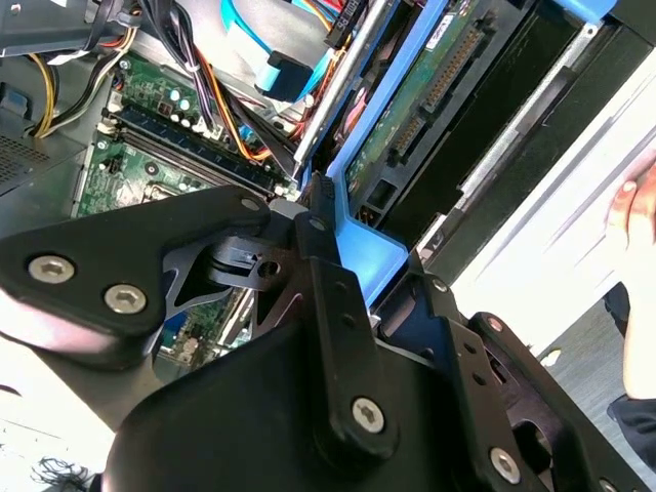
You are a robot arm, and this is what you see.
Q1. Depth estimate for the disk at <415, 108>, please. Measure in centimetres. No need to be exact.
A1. Roughly 14 cm.

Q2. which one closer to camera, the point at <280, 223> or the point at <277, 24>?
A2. The point at <280, 223>.

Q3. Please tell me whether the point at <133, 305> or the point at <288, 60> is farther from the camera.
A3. The point at <288, 60>.

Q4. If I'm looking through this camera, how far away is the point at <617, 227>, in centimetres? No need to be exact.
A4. Roughly 38 cm.

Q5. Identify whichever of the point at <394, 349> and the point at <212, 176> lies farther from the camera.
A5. The point at <212, 176>.

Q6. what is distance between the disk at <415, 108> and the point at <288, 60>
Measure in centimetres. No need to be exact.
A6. Roughly 4 cm.

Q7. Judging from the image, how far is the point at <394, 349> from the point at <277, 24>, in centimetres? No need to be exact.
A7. Roughly 30 cm.

